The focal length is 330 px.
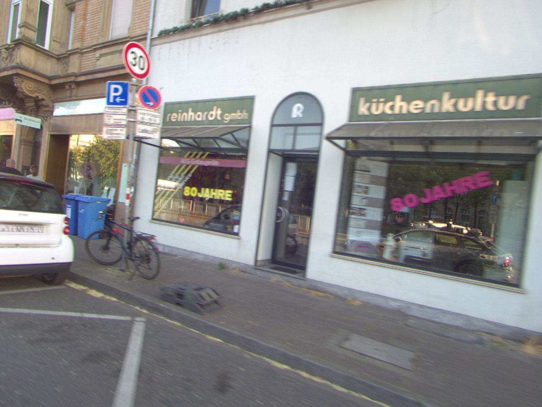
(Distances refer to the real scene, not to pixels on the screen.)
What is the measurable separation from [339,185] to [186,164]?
3741 millimetres

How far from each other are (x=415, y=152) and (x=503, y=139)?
1910 mm

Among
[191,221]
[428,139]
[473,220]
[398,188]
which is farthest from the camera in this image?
[398,188]

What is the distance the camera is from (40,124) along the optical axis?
11133 mm

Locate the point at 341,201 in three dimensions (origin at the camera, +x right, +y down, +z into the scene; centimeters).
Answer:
(124, -3, 595)

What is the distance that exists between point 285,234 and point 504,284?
197 inches

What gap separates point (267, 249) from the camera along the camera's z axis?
23.1ft

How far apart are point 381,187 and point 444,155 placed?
120cm

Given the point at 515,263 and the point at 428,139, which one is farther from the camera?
the point at 515,263

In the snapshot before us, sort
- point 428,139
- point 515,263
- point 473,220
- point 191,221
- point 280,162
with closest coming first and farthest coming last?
point 428,139
point 515,263
point 280,162
point 191,221
point 473,220

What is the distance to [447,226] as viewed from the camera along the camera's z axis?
1007 cm

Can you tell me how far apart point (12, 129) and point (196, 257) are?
995 centimetres

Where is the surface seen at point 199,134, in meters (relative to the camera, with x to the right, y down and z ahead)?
(-1.42, -1.31, 6.59)

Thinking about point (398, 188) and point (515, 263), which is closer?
point (515, 263)

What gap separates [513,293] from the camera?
15.3 ft

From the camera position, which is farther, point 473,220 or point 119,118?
point 473,220

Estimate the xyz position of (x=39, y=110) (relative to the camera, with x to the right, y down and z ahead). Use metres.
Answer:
(-7.95, -3.07, 11.37)

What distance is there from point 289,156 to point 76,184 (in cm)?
870

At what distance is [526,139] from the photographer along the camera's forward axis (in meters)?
3.93

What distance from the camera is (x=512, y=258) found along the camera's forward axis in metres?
5.28

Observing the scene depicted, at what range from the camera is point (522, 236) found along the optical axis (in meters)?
5.18

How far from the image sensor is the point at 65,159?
11.3 meters

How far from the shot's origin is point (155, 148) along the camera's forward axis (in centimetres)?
840
